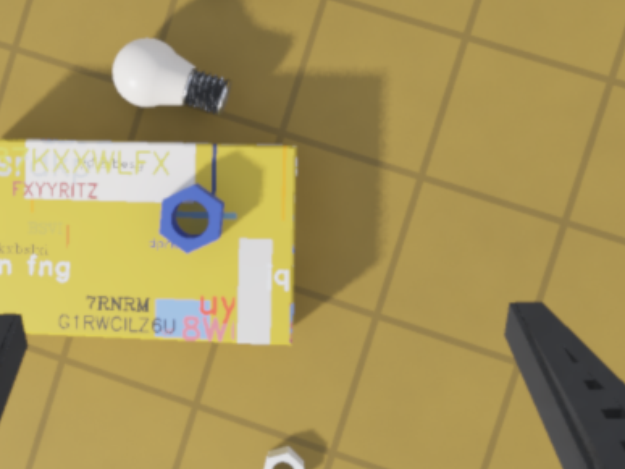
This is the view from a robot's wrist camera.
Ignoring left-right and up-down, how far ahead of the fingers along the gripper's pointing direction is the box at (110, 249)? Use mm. 113
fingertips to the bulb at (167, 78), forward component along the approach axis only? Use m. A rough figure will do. 0.14
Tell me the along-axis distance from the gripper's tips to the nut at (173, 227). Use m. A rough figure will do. 0.11
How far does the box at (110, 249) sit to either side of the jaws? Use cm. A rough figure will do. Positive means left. 5
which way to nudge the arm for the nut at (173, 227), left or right left
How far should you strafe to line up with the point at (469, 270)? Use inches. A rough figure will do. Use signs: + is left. -3
